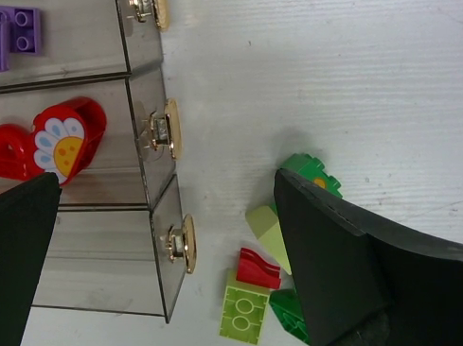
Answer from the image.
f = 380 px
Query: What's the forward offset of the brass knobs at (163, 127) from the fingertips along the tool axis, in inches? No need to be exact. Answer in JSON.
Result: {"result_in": 3}
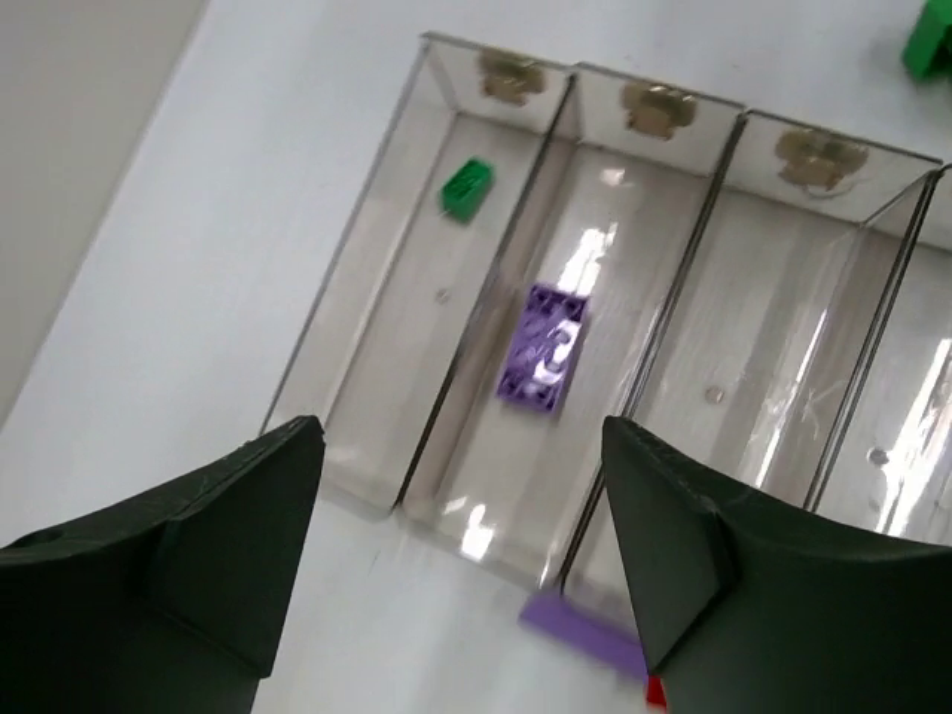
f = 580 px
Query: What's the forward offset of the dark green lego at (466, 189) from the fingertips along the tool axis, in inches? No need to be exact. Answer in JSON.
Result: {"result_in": 8}
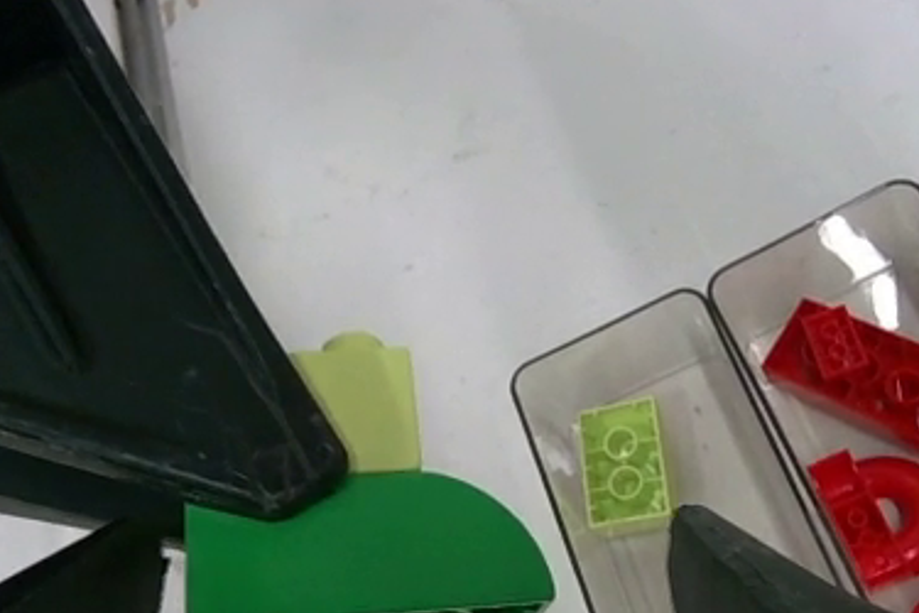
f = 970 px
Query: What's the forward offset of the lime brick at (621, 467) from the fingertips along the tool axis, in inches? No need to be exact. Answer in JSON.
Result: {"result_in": 6}
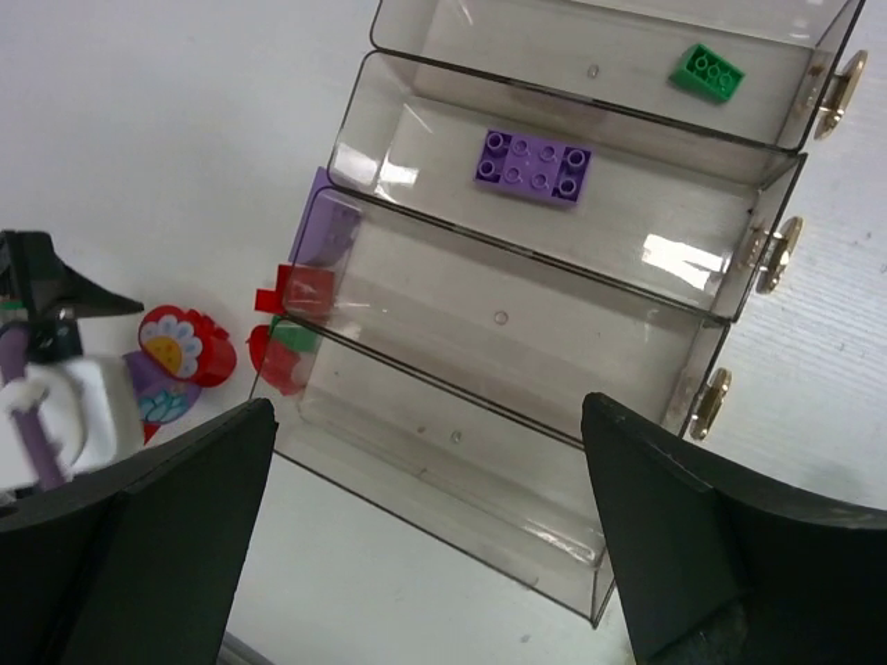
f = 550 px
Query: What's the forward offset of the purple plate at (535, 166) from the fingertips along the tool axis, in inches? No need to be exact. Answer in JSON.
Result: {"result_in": 8}
